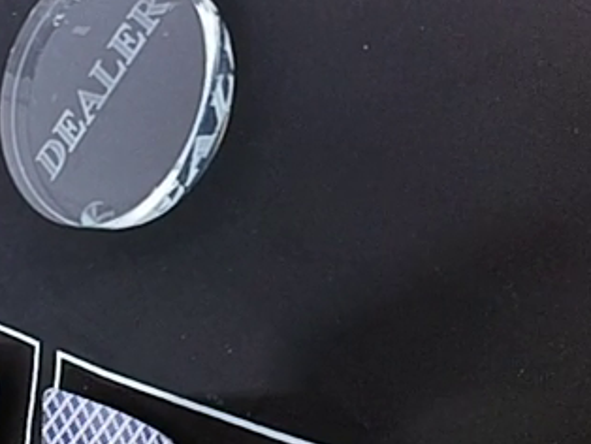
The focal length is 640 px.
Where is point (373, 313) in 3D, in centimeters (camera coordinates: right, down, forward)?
(1.3, 1.5, 10.7)

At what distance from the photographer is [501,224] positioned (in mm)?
99

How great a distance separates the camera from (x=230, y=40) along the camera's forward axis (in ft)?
0.399

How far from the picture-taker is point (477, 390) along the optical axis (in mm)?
99

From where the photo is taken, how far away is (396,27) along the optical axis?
0.108m

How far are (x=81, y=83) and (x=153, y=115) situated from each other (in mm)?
22

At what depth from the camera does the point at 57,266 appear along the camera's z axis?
0.455ft

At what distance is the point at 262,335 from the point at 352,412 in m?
0.022

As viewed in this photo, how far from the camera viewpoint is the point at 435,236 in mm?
104

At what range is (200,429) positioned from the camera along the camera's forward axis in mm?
120

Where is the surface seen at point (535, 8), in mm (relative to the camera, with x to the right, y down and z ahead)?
(40, -34, 97)

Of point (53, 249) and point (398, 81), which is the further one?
point (53, 249)

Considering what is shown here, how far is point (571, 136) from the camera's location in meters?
0.095

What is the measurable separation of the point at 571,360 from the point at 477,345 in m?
0.016

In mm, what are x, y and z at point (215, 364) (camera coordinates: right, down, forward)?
(-15, 27, 120)

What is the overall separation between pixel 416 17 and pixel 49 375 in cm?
11.0

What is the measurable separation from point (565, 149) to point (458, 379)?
0.131 feet

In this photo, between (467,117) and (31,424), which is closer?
(467,117)

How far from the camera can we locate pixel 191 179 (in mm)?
122

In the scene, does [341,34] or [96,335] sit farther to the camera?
[96,335]
